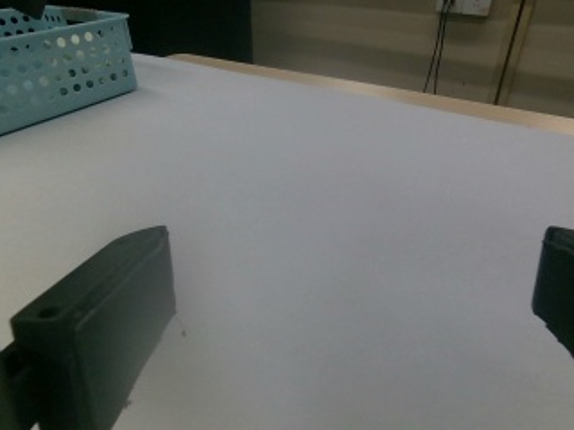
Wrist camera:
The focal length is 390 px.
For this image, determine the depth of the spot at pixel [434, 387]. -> Estimated at 6.4 in.
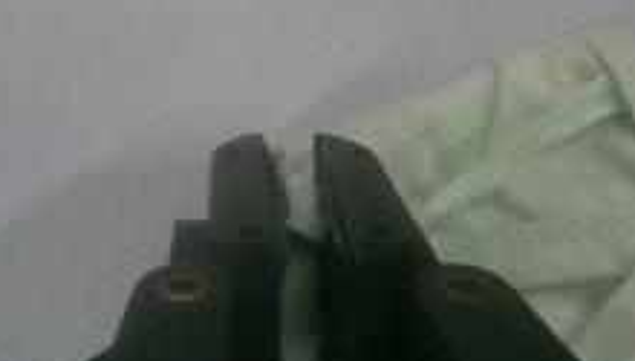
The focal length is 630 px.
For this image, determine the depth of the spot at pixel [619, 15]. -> Estimated at 7.9 in.
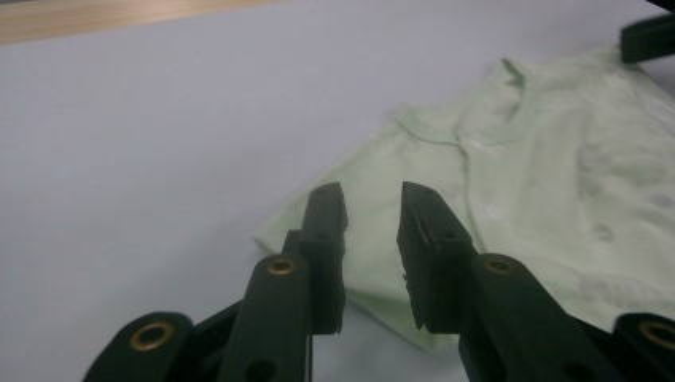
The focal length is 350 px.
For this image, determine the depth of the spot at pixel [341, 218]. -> Estimated at 3.5 in.
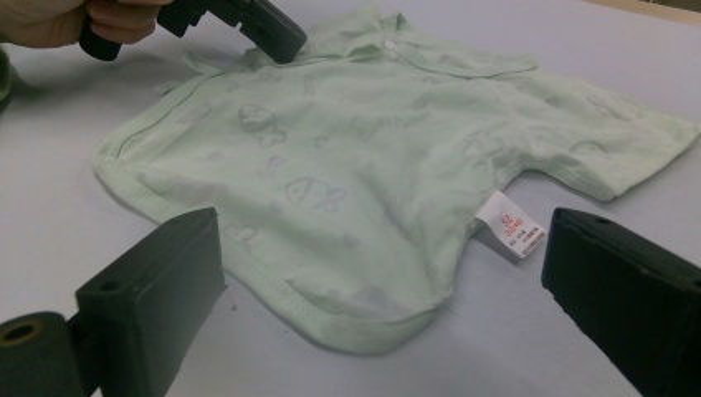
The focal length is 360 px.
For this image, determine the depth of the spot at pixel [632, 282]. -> Estimated at 2.7 in.
